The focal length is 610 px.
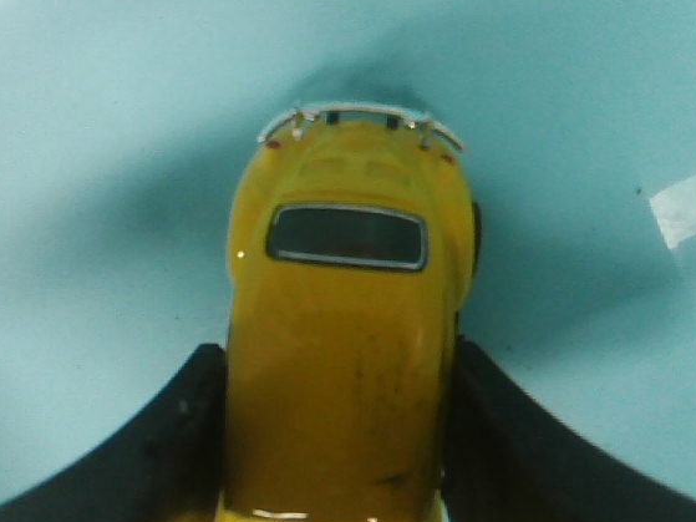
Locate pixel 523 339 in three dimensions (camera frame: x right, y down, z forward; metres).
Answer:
(0.039, 0.017, 0.137)

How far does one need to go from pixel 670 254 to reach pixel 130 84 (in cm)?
12.0

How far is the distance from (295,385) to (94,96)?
0.081 metres

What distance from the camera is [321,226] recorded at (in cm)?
9.6

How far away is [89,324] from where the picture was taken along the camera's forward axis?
144mm

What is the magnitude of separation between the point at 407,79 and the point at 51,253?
89mm

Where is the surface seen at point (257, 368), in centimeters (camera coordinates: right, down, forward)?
(-1.4, 1.6, 9.2)

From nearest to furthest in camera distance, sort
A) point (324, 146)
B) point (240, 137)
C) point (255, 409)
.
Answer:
1. point (255, 409)
2. point (324, 146)
3. point (240, 137)

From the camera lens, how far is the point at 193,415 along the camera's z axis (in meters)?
0.083

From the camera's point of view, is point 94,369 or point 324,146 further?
point 94,369

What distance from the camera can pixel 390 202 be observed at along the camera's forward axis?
98 millimetres

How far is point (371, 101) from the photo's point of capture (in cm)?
12.9

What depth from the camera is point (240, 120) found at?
0.431 ft

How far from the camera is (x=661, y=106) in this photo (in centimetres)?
12.6

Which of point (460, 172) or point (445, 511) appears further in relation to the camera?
point (460, 172)

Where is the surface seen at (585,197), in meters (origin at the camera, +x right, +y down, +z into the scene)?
(0.050, -0.013, 0.130)

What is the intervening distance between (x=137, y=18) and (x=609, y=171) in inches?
4.08

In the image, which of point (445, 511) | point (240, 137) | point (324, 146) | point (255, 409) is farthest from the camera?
point (240, 137)

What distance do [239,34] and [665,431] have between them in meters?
0.127

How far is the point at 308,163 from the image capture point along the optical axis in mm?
105

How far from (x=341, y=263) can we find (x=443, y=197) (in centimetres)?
2.6

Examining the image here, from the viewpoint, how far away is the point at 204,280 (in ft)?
0.458

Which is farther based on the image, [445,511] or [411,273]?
[411,273]
